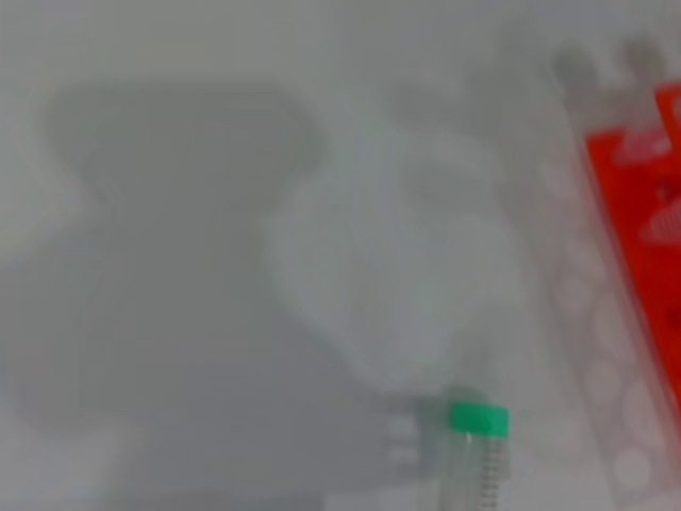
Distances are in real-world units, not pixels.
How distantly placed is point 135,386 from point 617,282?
0.199 m

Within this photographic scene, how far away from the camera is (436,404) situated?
24.1 cm

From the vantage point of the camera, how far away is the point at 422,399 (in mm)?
239

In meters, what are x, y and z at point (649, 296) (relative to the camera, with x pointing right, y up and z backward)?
(0.137, -0.017, -0.284)

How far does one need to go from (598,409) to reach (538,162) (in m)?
0.106

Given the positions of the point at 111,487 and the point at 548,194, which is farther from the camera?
the point at 548,194

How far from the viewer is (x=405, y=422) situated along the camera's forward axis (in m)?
0.235

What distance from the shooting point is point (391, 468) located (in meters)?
0.229

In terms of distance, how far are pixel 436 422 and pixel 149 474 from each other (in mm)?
102

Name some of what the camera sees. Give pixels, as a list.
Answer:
- green cap (479,417)

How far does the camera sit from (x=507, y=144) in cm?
28.0

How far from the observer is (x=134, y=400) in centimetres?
21.1

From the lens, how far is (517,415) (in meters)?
0.250

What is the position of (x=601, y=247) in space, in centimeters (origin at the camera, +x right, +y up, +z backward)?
(11.5, 0.5, -28.0)

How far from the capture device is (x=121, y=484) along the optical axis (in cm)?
20.4

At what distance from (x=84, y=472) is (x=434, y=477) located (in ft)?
0.387
